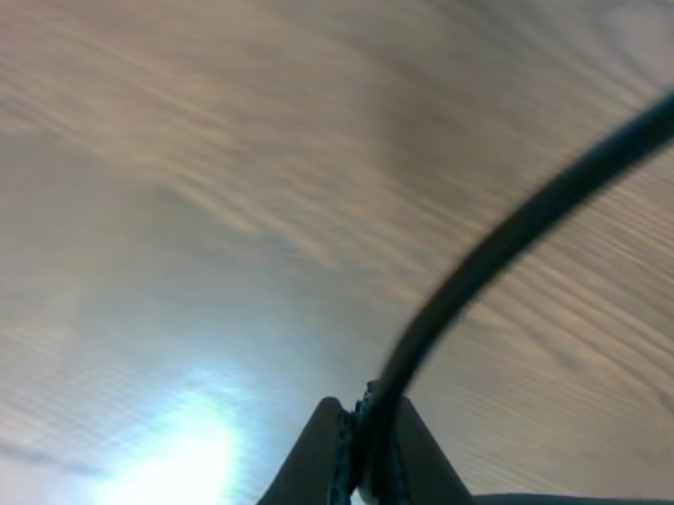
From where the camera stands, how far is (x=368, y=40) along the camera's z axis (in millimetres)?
339

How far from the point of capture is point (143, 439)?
32.5cm

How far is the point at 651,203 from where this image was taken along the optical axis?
339mm

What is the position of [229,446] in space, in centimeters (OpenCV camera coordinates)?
(-7.0, 12.7, 32.6)

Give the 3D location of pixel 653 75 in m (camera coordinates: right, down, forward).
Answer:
(0.230, -0.129, 0.343)

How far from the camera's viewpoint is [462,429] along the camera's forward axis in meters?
0.330

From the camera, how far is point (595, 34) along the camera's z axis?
34.3 cm

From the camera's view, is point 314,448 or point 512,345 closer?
point 314,448

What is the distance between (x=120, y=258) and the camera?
329mm

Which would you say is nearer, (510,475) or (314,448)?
(314,448)

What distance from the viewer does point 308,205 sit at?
0.333 m

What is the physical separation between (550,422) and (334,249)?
191 millimetres

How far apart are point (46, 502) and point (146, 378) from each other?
10.0 cm

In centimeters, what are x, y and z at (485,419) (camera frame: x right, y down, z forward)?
(10.1, 11.4, 33.1)

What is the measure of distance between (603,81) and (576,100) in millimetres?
26

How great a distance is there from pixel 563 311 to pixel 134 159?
1.014 ft

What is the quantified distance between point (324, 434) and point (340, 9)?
12.87 inches

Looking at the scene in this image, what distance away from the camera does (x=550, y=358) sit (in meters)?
0.334

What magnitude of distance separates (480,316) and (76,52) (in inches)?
12.71

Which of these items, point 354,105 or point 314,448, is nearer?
point 314,448

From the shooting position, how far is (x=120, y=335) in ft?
1.074
